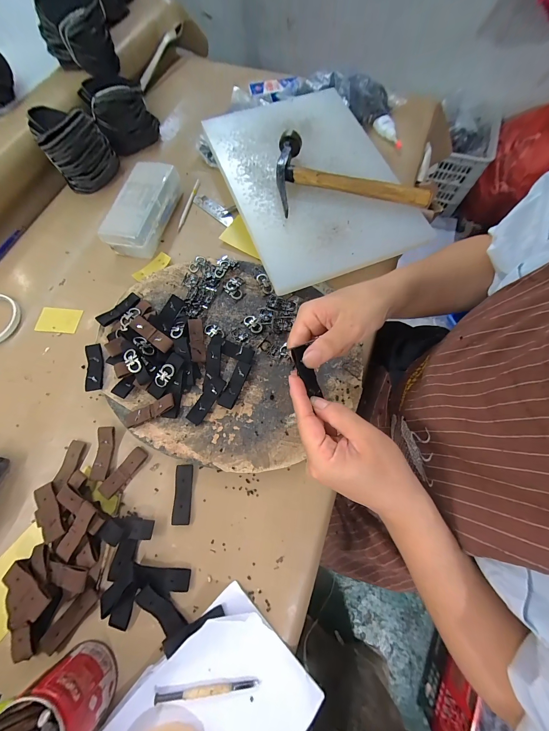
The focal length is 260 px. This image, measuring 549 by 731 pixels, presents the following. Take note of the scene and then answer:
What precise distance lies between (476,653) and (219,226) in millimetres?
587

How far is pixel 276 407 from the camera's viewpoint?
0.329 meters

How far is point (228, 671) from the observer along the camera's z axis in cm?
25.6

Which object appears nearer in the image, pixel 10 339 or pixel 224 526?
pixel 224 526

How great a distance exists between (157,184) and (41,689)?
599 millimetres

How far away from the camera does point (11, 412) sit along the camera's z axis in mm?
358

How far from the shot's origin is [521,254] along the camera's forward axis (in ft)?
0.899

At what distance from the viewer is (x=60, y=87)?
19.93 inches

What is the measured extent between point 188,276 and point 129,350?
145 mm

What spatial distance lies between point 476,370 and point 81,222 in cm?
63.1

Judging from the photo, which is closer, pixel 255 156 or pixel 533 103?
pixel 255 156

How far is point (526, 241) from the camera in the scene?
0.270m

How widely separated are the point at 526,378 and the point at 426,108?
2.176 feet

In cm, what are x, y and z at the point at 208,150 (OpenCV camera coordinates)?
(-12.7, -41.1, 50.6)

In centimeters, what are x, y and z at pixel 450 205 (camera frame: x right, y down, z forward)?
(84.8, -76.9, 127.3)

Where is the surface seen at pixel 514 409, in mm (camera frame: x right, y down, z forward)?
(169, 31, 187)

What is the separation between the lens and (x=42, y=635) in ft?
0.878

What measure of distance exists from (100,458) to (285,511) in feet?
0.763

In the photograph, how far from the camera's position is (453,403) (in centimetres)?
23.2

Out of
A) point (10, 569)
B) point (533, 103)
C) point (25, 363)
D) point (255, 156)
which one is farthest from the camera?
point (533, 103)

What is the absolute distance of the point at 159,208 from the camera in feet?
1.411

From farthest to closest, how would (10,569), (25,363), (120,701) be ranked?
(25,363), (10,569), (120,701)

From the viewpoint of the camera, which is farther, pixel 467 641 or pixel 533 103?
pixel 533 103
